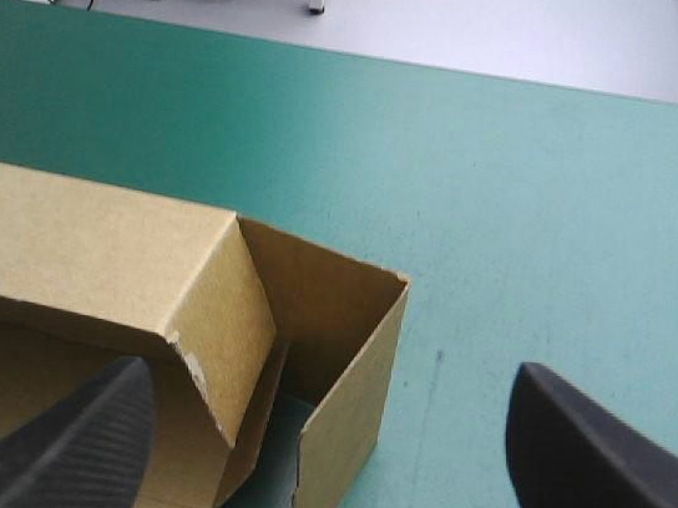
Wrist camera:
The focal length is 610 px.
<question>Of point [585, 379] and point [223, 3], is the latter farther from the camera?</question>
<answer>yes</answer>
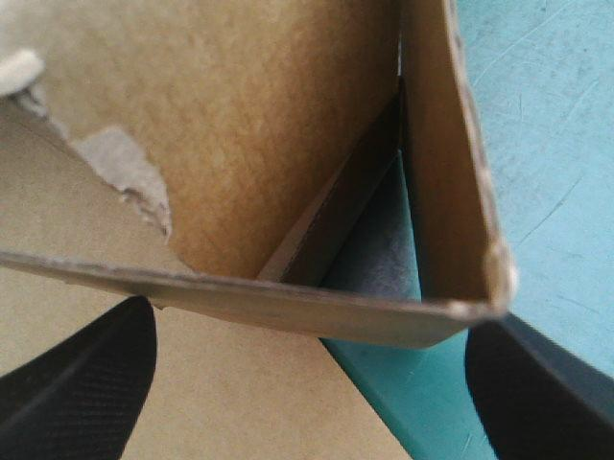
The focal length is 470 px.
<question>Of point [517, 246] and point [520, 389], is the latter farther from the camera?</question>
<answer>no</answer>
